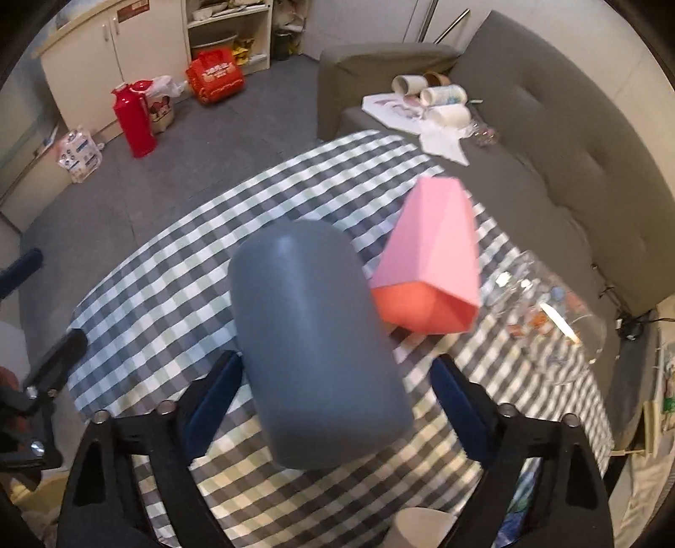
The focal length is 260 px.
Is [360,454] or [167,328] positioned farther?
[167,328]

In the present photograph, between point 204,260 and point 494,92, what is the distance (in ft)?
3.185

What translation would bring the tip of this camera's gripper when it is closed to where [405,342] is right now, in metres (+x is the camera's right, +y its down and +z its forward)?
(0.043, 0.002, 0.034)

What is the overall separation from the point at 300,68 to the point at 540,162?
142.6 centimetres

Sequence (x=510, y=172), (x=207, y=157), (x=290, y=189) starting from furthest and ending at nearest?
(x=207, y=157), (x=510, y=172), (x=290, y=189)

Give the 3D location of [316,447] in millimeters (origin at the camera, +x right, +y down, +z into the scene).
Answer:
(-8, 58, 78)

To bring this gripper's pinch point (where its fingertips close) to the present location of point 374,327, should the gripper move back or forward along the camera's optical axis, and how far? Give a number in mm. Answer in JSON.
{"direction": "back", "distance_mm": 27}

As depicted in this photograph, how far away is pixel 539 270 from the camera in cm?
14.1

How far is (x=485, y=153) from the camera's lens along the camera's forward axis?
60.3 cm

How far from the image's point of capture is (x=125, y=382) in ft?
0.394

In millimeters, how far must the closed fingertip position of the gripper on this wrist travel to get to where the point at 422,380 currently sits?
67

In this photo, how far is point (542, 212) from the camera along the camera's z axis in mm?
569

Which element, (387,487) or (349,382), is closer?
(349,382)

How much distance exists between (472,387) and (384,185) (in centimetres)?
17.8

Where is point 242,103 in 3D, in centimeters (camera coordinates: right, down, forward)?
(-45.9, -87.0, 97.8)

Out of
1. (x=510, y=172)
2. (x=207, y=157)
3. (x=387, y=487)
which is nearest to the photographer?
(x=387, y=487)

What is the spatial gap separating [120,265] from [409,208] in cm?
21.2

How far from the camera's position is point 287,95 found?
1.038m

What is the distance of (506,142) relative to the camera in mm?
651

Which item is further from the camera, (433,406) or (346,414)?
(433,406)

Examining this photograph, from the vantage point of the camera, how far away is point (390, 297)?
136 mm

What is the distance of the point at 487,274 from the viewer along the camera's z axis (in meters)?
0.194

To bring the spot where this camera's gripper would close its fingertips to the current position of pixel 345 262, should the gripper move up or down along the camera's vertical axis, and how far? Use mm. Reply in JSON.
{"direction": "up", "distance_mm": 45}

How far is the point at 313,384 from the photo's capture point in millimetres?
83

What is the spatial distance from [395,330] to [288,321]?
3.69 inches

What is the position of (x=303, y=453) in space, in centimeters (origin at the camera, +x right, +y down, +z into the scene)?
(-1.2, 6.2, 7.9)

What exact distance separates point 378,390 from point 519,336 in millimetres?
138
